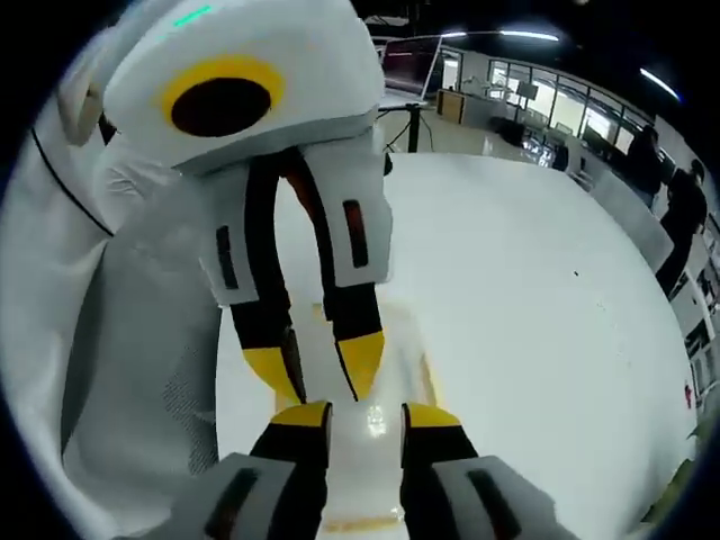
Question: How far from the camera would you say the spot at pixel (338, 397) is?
Answer: roughly 8.5 inches

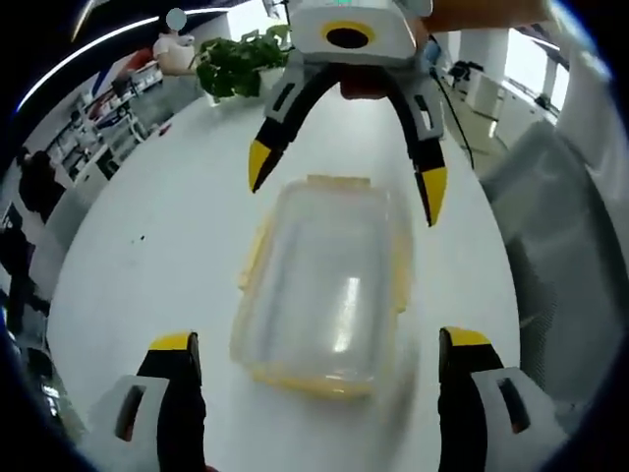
Question: How far from the camera would you say the spot at pixel (219, 167) is?
Answer: roughly 14.4 inches

